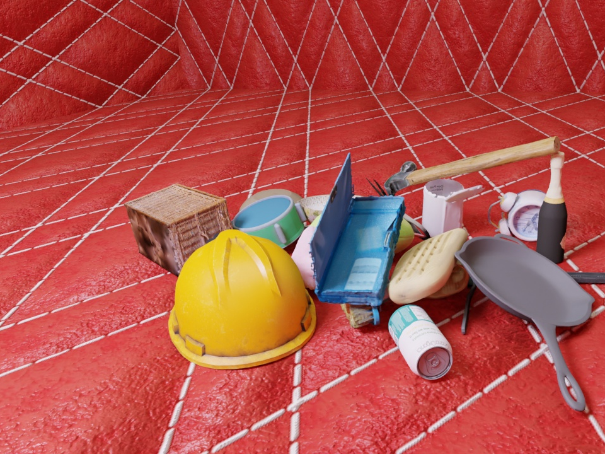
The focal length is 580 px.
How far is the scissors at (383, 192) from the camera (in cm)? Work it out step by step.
Opposite edges: (373, 179), (426, 238)
True size across the line of sight ≈ 14.5 cm
Apparent size = √((426 − 373)² + (238 − 179)²) = 79 px
Depth = focal length × true size / apparent size = 580 × 14.5 / 79 = 106.5 cm
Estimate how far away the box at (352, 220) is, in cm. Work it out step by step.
Opposite edges: (350, 152), (317, 296)
True size across the line of sight ≈ 21.0 cm
Apparent size = √((350 − 317)² + (296 − 152)²) = 148 px
Depth = focal length × true size / apparent size = 580 × 21.0 / 148 = 82.3 cm
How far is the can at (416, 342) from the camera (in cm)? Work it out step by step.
Opposite edges: (398, 308), (443, 376)
True size across the line of sight ≈ 10.0 cm
Apparent size = √((443 − 398)² + (376 − 308)²) = 82 px
Depth = focal length × true size / apparent size = 580 × 10.0 / 82 = 70.7 cm
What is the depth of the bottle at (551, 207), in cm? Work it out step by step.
Opposite edges: (559, 151), (549, 260)
True size across the line of sight ≈ 17.7 cm
Apparent size = √((559 − 549)² + (260 − 151)²) = 109 px
Depth = focal length × true size / apparent size = 580 × 17.7 / 109 = 94.2 cm
